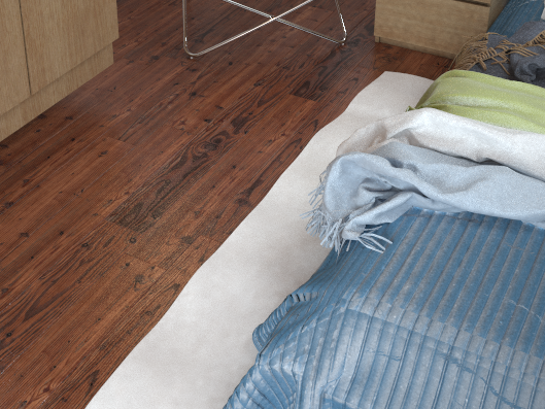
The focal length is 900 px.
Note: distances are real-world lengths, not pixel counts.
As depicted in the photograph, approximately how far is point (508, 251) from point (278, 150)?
3.27ft

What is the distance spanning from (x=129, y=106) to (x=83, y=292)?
2.92 feet

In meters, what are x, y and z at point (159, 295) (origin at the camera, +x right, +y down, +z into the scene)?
(-0.28, 0.22, 2.34)

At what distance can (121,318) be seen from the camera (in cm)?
227

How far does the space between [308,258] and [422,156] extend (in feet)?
1.42

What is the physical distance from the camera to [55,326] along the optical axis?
225cm

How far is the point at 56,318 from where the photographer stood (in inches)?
89.4

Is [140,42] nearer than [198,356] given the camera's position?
No

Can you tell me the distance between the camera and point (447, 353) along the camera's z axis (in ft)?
5.95

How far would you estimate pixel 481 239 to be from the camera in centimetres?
205

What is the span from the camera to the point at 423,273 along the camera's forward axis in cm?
196

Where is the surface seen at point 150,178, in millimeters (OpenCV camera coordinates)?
(-364, -77, 2727)

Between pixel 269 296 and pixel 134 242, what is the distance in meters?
0.43

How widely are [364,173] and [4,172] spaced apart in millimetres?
1182

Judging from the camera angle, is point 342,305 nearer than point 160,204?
Yes

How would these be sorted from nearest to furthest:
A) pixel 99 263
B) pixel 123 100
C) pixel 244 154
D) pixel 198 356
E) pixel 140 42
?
pixel 198 356 → pixel 99 263 → pixel 244 154 → pixel 123 100 → pixel 140 42

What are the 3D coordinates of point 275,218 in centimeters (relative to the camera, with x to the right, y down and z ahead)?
(1, 4, 254)

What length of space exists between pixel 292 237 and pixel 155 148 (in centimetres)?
62

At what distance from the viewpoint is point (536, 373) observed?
177 cm

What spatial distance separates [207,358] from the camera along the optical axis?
2.15 m

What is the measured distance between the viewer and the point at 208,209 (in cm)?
261

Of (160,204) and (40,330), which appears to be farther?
(160,204)

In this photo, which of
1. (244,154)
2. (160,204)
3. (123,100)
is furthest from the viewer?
(123,100)
